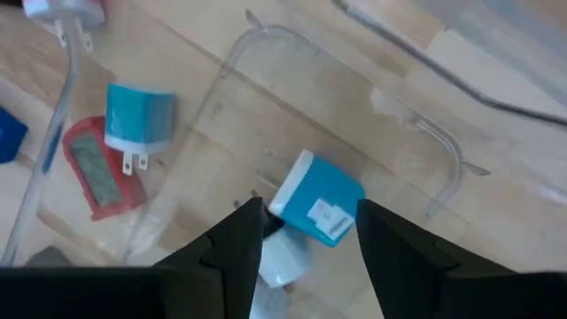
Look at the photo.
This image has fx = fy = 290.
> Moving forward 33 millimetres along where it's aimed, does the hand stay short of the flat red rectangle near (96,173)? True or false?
true
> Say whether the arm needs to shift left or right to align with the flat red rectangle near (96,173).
left
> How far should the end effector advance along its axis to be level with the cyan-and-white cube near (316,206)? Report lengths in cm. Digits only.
2.3
